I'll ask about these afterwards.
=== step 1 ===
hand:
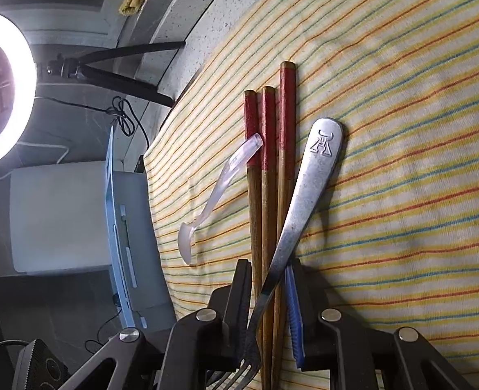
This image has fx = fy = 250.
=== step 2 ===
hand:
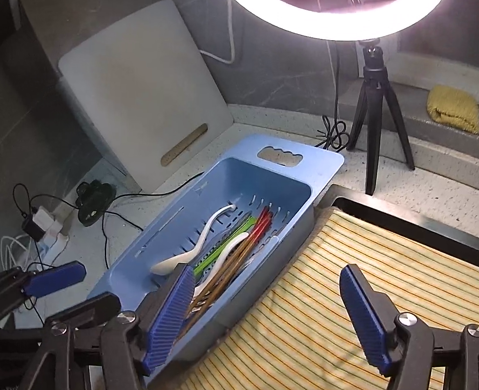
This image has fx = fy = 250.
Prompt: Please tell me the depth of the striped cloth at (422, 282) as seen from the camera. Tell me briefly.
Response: Approximately 0.205 m.

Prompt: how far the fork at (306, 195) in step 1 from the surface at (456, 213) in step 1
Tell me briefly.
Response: Looks like 0.063 m.

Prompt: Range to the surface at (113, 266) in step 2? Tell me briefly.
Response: That's 0.321 m.

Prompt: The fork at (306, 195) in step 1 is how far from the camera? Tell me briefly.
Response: Depth: 0.107 m.

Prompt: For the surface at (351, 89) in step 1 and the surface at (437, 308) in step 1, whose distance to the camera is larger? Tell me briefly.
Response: The farther one is the surface at (351, 89) in step 1.

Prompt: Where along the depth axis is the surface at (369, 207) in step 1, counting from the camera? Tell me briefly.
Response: 0.089 m from the camera.

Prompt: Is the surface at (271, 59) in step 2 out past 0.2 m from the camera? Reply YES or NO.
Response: YES

